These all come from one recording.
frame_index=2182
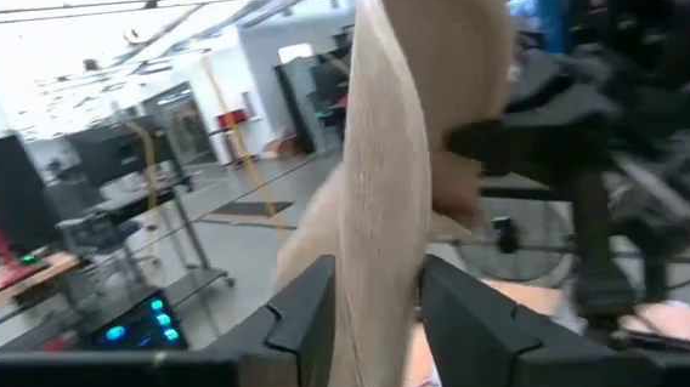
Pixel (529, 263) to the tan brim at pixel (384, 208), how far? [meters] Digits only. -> 2.213
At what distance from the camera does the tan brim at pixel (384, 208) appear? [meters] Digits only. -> 0.105
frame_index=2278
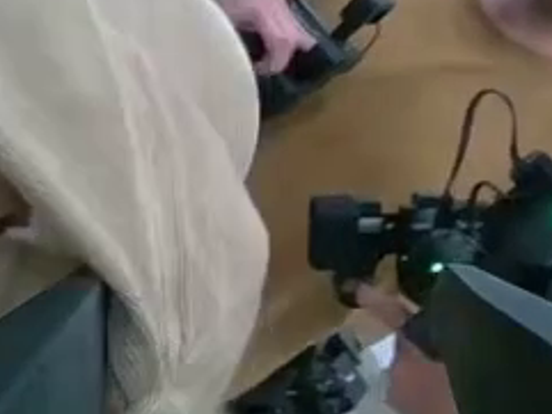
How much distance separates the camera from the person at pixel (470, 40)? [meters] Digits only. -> 0.752
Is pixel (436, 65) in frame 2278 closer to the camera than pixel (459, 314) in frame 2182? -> nope
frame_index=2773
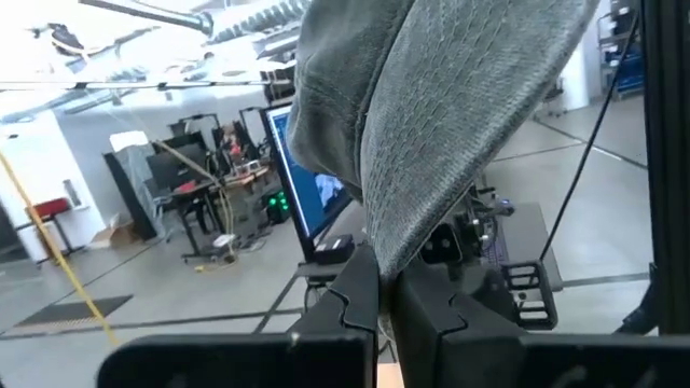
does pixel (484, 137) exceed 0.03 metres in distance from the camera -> yep
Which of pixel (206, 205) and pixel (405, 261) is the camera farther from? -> pixel (206, 205)
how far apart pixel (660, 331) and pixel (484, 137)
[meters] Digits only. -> 0.659
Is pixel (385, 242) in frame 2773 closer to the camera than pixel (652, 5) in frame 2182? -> yep
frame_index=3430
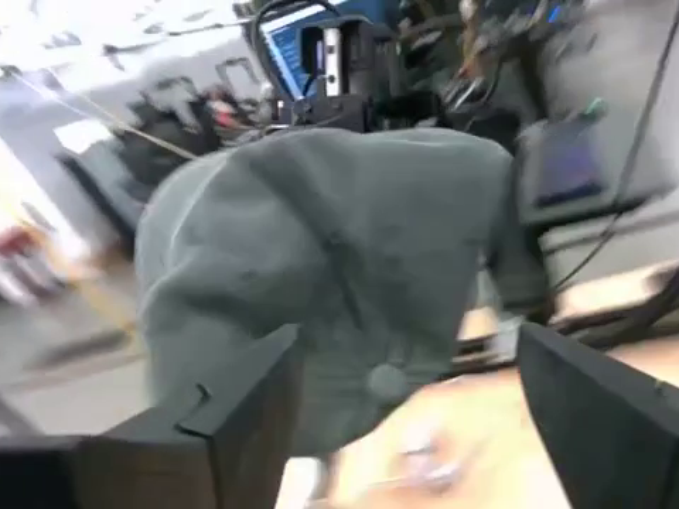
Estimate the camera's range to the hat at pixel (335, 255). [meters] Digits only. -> 0.166
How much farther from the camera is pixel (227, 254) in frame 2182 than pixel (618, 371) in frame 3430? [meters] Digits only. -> 3.670
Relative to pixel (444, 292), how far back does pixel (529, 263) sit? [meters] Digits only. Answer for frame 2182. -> 1.984
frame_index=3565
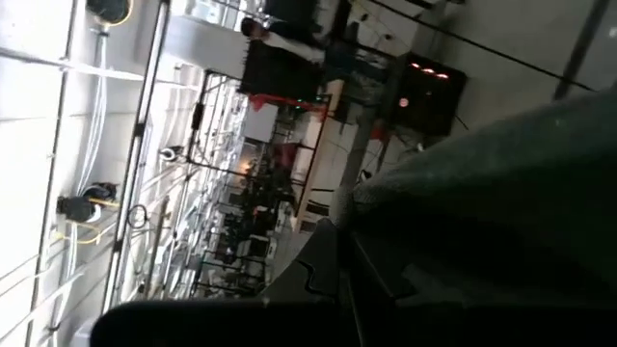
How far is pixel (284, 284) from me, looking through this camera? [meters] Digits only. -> 0.063
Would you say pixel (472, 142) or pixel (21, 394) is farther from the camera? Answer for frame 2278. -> pixel (472, 142)
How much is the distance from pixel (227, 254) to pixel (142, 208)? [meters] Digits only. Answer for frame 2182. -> 1.043
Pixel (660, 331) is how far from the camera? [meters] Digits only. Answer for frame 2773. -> 0.519
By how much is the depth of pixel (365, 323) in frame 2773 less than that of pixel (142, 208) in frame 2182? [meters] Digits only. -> 2.839
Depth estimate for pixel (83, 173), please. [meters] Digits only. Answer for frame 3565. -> 3.387
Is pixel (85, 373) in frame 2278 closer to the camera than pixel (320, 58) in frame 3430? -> yep
